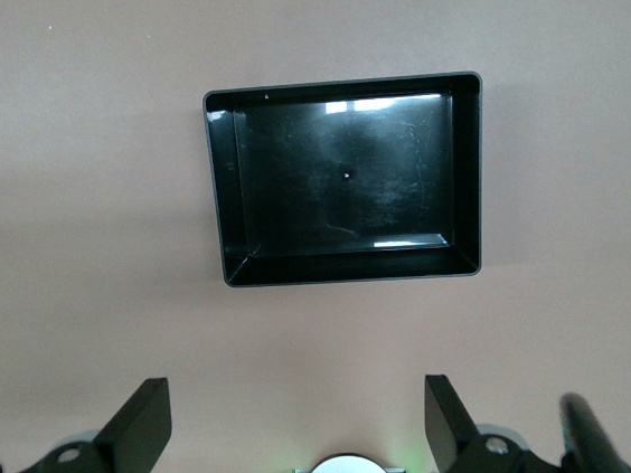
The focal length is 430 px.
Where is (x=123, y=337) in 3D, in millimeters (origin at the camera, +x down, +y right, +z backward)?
(159, -303, -693)

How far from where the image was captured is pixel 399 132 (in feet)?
1.914

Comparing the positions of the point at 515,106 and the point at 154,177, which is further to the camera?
the point at 154,177

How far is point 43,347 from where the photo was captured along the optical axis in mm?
709

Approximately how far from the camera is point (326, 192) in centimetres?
61.3

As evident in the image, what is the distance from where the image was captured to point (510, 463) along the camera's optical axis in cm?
9.7

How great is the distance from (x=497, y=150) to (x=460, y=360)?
1.042ft

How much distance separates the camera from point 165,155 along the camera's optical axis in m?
0.617

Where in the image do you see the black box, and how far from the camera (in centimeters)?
[351,266], 58.8 centimeters

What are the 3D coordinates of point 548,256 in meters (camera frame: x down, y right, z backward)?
(0.029, 0.334, -0.608)

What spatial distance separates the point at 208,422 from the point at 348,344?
0.886 ft

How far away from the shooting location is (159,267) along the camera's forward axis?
660mm

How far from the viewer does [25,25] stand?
1.929ft

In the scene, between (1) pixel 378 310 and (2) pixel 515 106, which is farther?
(1) pixel 378 310

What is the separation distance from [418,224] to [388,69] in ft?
0.705

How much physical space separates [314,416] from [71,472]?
648 millimetres

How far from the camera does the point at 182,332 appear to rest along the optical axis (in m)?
0.683
